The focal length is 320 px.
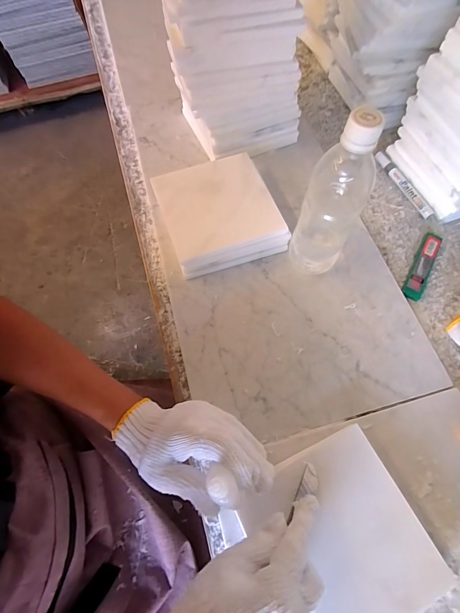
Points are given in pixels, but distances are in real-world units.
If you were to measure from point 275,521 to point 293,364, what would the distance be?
16.5cm

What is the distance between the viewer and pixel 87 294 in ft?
4.38

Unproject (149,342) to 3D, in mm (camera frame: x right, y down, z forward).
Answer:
(-318, 141, 1250)

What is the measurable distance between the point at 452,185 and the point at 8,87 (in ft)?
7.09

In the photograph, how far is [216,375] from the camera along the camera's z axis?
1.257 feet

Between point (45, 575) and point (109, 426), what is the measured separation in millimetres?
135

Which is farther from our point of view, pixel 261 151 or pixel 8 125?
pixel 8 125

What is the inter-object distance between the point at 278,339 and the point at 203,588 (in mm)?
247

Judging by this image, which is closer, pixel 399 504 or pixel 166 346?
pixel 399 504

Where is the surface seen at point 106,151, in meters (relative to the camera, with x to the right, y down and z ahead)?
(-0.658, -0.825, 1.693)

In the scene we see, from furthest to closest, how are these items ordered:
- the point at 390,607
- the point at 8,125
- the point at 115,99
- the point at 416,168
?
the point at 8,125 > the point at 115,99 > the point at 416,168 > the point at 390,607

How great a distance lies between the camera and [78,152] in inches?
66.74

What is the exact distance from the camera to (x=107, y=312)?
1303 millimetres

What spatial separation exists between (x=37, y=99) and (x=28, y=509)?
2.15 meters

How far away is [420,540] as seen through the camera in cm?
29.4

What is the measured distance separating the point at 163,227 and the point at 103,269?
1022 millimetres

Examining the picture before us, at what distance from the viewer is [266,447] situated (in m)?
0.35

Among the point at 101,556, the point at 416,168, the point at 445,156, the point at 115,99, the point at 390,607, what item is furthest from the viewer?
the point at 115,99

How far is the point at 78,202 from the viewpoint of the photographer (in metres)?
1.57

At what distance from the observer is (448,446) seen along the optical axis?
351 millimetres

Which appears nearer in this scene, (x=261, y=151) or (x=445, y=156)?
(x=445, y=156)

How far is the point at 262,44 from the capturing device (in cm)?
39.2

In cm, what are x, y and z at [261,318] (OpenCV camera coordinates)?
(4.1, 1.5, 41.3)
